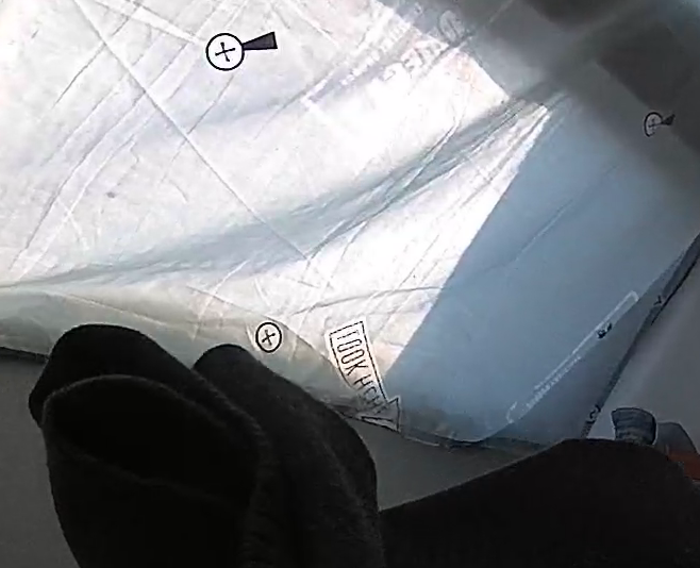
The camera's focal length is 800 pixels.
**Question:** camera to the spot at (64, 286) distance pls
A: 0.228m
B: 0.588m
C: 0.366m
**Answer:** B

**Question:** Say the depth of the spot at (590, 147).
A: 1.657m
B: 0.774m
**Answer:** B

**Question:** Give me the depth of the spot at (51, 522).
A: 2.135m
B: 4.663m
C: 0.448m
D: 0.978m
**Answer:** C

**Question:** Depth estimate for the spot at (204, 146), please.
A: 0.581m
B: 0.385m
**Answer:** A

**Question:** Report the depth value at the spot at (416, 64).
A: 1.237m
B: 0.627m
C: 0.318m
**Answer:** B

